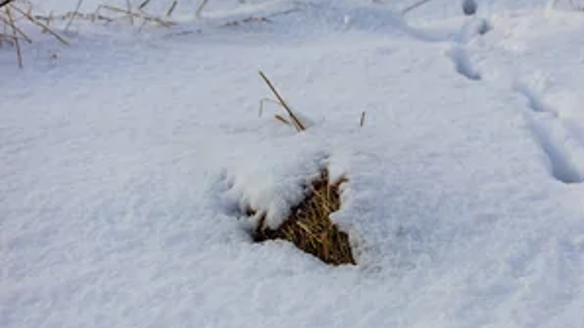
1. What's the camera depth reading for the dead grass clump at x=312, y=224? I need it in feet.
5.5 feet.
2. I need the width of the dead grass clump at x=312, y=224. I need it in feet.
0.4 feet.
